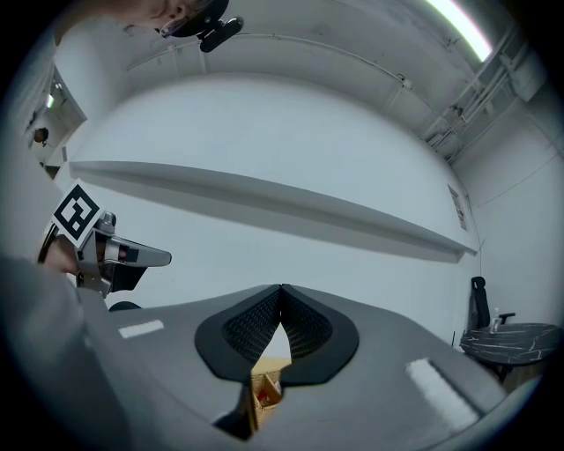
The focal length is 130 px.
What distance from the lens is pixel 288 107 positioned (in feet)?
2.525

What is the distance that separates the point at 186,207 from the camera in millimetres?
598

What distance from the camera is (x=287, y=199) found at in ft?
2.091

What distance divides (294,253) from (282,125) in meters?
0.710

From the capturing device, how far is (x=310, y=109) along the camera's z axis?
2.609 ft

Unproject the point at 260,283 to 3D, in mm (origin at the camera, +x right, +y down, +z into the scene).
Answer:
(-95, 266, 535)

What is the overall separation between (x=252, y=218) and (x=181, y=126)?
29.40 inches

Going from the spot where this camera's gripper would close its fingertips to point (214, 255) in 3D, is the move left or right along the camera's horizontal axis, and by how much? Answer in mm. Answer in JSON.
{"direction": "left", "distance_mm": 298}

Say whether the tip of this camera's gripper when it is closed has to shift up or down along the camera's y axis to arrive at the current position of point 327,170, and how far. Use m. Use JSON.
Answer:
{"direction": "up", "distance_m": 0.294}

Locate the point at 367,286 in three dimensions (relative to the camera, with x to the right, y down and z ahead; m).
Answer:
(0.442, 0.343, 0.584)

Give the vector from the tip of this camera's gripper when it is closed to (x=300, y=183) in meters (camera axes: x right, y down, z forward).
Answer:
(0.083, -0.210, 0.429)

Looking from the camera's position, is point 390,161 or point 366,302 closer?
point 366,302

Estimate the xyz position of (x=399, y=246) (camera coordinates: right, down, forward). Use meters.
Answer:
(0.769, 0.163, 0.697)

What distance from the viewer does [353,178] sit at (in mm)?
597

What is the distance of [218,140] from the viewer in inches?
22.41

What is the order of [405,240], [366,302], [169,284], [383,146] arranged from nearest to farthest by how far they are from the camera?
[169,284], [366,302], [405,240], [383,146]

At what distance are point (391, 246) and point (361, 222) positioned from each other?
271mm

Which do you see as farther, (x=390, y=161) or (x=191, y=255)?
(x=390, y=161)

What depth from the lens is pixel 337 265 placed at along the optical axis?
1.988ft

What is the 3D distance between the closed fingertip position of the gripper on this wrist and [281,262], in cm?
49.0

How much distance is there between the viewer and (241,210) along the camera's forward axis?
2.083 ft

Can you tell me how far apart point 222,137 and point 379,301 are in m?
1.205

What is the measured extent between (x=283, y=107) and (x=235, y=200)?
73.3 cm

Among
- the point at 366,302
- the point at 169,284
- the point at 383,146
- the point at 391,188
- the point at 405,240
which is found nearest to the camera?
the point at 169,284

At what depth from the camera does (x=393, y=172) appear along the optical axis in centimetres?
69.0

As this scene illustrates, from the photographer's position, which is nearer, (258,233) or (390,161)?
(258,233)

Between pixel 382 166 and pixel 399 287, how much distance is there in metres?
0.755
